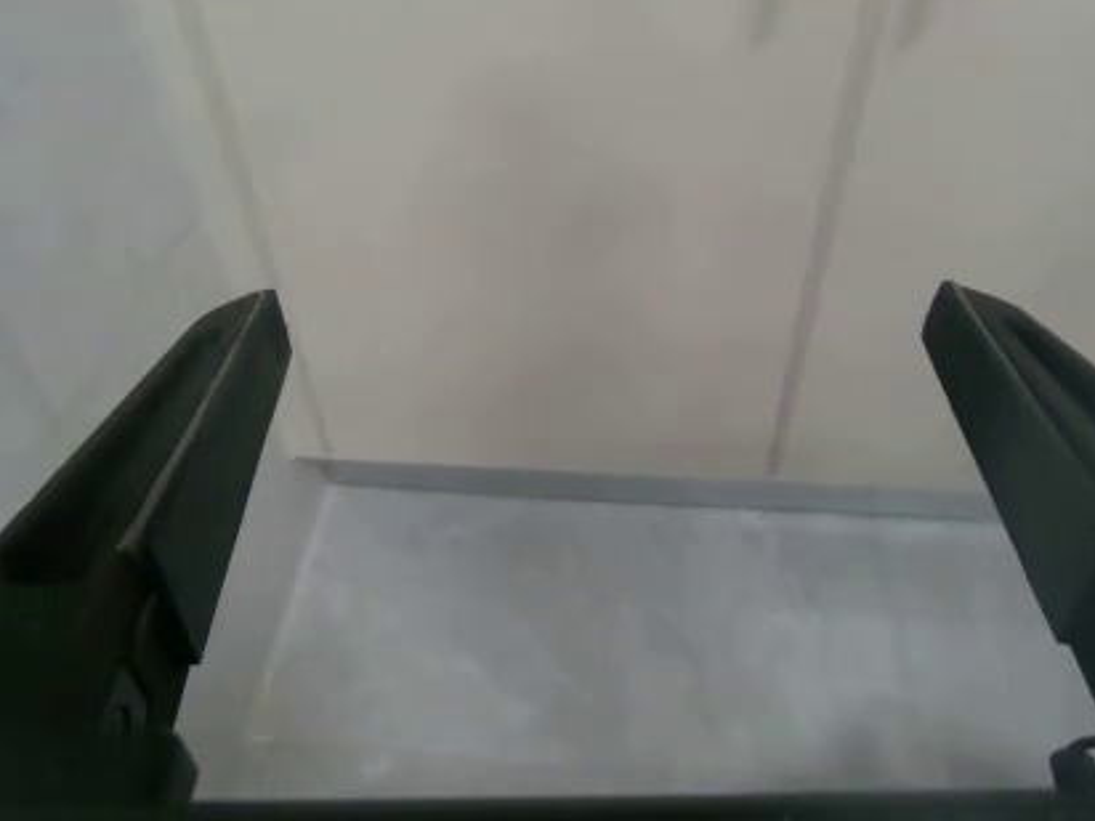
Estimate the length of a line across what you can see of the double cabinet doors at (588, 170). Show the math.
True span ≈ 34.9 cm
Edges: (248, 170), (822, 170)
Span in pixels = 822 - 248 = 574 px
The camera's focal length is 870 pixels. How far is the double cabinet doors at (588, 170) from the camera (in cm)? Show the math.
Depth = focal length × true span / span in pixels = 870 × 34.9 / 574 = 52.9 cm
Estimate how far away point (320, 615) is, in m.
0.775
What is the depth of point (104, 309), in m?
0.494
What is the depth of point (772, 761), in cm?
68.4
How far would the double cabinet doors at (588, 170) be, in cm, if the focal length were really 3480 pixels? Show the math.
Depth = focal length × true span / span in pixels = 3480 × 34.9 / 574 = 211.6 cm
